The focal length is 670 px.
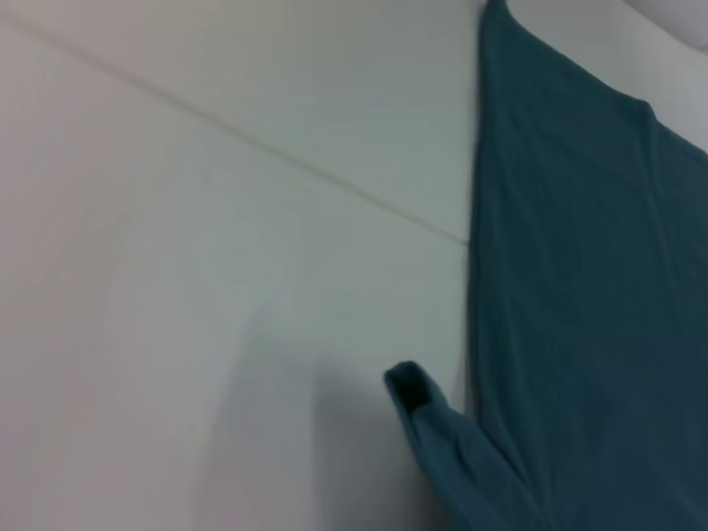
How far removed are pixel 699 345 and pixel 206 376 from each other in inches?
13.11

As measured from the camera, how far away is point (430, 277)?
331mm

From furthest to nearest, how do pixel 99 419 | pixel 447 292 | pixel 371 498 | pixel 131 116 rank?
1. pixel 447 292
2. pixel 131 116
3. pixel 371 498
4. pixel 99 419

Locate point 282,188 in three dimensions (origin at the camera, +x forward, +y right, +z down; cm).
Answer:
(30.9, -2.9, -3.7)

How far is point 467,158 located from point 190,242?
21.1 centimetres

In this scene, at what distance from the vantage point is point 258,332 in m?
0.256

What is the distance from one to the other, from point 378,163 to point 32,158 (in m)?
0.175

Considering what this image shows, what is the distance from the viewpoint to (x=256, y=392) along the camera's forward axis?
24.1cm

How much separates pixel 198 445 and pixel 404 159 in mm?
213

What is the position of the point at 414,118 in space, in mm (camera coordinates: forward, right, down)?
(408, 41, -91)

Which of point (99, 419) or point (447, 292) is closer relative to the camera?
point (99, 419)

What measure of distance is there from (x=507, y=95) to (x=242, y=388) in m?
0.335

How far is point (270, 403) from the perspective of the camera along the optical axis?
24.2 centimetres

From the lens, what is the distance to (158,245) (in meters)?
0.254

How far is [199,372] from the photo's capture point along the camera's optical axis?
23.3cm

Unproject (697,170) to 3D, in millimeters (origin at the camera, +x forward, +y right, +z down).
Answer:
(601, 309, -88)

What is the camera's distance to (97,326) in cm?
22.3

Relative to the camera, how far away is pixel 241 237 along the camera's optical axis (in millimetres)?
279

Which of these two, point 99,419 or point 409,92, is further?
point 409,92

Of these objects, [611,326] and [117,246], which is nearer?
[117,246]

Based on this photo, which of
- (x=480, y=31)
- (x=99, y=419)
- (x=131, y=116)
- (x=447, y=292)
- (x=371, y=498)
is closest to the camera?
(x=99, y=419)

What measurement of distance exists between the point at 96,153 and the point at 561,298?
251 millimetres

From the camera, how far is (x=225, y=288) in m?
0.259
